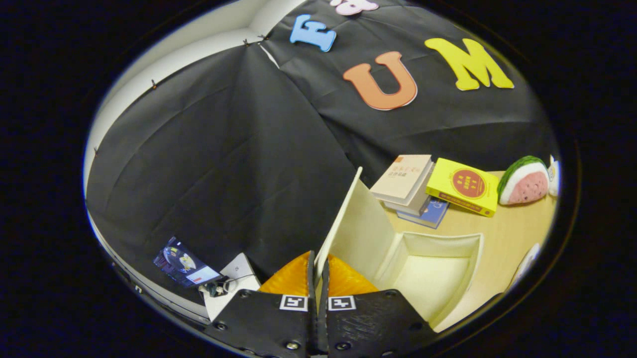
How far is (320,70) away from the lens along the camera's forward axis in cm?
63.8

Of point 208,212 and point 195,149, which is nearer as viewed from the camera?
point 195,149

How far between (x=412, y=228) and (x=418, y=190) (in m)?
0.15

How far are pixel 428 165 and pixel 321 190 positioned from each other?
545 mm

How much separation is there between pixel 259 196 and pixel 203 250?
48.4 centimetres

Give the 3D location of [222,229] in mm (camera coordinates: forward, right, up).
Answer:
(632, -491, -271)

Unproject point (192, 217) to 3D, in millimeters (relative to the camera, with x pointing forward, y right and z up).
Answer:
(551, -620, -198)

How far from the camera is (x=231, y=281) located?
55.2 cm

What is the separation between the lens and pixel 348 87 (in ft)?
2.13

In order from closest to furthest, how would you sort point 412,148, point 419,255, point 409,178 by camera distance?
point 419,255 < point 409,178 < point 412,148

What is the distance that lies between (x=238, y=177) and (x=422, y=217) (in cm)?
75.0

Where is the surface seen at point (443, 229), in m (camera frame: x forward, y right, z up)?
(0.364, 0.369, -0.169)

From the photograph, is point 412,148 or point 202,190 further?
point 412,148

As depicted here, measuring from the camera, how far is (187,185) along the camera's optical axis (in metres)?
0.53

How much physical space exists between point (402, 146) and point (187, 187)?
104.4 centimetres

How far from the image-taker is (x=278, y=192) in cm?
74.6

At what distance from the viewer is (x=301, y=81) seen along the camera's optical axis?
0.71 meters

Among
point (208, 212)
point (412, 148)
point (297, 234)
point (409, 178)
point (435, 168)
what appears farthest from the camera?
point (297, 234)

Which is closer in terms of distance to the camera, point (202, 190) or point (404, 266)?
point (404, 266)

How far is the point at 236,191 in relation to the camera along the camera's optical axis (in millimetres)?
655

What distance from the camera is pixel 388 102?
595mm

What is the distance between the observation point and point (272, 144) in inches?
27.71

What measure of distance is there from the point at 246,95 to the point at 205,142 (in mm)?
322
